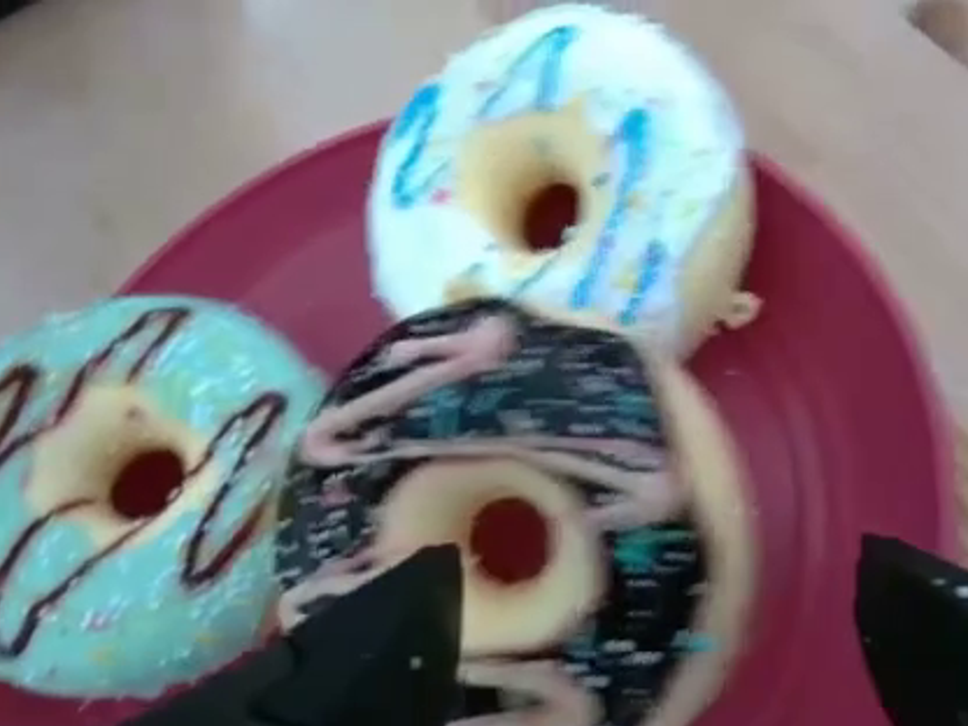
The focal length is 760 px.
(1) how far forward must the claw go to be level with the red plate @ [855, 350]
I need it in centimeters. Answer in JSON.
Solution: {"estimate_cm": 4.1}
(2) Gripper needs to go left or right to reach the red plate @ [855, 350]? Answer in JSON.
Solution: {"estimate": "right"}
